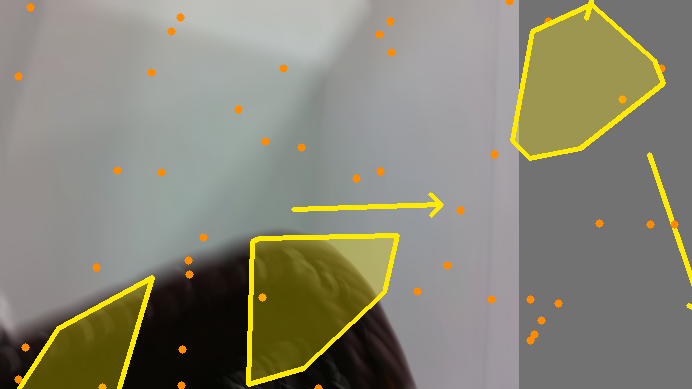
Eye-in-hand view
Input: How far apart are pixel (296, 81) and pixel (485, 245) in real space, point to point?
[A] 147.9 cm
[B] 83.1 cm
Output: B
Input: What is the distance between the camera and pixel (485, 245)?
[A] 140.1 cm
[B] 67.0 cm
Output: B
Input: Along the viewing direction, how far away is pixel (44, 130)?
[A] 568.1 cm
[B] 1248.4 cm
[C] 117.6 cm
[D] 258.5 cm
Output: C
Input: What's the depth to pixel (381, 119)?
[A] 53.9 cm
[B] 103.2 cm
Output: B
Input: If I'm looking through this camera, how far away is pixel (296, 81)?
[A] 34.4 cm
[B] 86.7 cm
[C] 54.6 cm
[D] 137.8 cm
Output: D
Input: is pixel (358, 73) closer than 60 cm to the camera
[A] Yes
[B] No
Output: B
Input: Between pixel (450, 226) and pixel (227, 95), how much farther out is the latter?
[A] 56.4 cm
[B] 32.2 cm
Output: A
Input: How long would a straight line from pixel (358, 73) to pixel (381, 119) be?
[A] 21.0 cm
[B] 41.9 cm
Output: A
